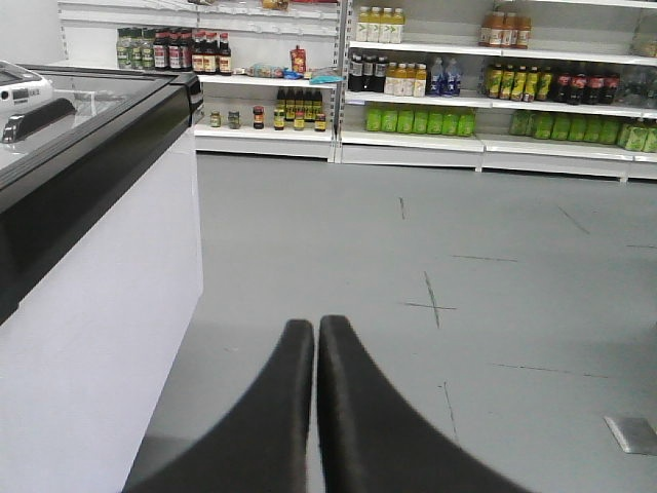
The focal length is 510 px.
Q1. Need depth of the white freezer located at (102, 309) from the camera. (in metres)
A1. That's 0.636 metres.

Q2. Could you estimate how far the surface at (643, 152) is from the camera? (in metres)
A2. Around 3.197 metres.

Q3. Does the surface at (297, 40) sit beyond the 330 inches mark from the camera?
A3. no

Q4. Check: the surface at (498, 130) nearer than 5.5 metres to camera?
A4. yes

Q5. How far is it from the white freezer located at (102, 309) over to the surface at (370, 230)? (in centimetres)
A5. approx 179.0 centimetres

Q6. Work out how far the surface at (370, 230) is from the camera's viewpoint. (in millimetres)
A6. Looks like 2348 millimetres.

